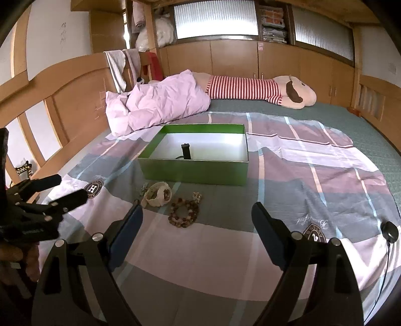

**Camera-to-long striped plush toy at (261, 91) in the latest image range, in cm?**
roughly 90.5 cm

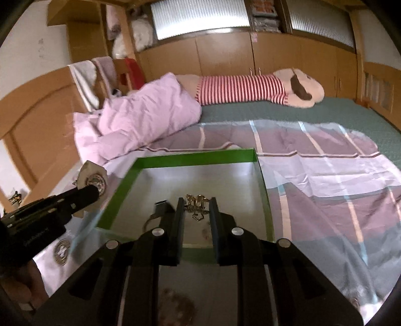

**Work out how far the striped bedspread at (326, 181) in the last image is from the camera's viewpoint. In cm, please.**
roughly 26.9 cm

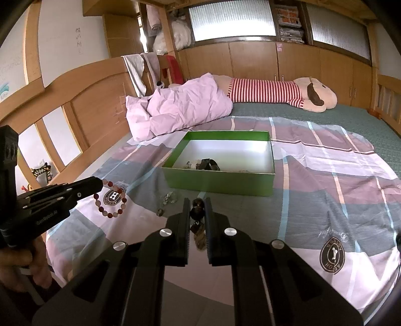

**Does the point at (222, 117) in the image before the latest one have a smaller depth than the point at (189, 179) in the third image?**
no

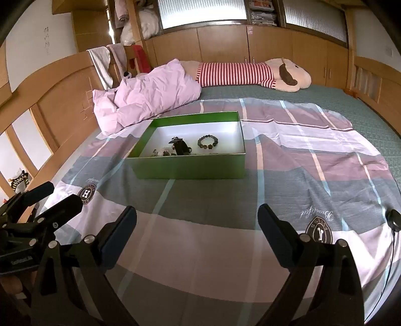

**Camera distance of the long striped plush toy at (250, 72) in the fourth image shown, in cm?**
roughly 84.3 cm

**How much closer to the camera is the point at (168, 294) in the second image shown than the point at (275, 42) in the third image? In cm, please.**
63.4 cm

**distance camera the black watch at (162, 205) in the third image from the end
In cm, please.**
roughly 22.9 cm

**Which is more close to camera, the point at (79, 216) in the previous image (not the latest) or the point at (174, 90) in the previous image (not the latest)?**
the point at (79, 216) in the previous image (not the latest)

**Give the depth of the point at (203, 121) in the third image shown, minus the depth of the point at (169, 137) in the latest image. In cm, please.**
22.5 cm

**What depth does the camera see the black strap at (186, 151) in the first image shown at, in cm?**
roughly 40.0 cm

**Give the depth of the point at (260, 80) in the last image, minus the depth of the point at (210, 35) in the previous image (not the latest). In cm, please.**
-13.8 cm

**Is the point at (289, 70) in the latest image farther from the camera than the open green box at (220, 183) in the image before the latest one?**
yes

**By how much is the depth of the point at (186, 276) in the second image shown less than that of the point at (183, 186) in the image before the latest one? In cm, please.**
21.1 cm

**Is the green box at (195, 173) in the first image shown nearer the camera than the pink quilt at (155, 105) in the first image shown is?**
yes

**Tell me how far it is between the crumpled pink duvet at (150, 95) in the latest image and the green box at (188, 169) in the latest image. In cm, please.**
roughly 48.0 cm

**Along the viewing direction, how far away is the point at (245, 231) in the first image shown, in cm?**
roughly 26.5 cm

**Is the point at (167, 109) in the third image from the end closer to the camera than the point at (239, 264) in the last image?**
no

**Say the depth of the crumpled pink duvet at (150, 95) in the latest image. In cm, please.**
roughly 63.5 cm

